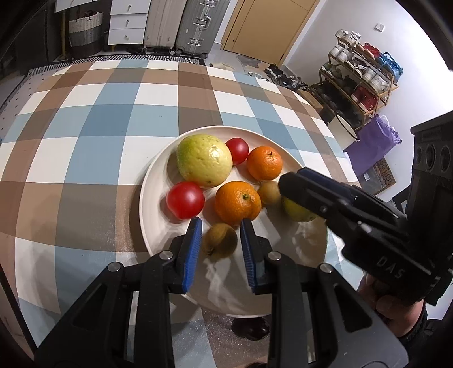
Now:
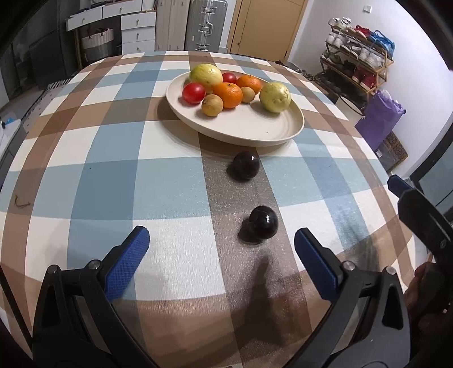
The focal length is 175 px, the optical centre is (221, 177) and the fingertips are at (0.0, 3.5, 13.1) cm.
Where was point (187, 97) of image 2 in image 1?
[175, 212]
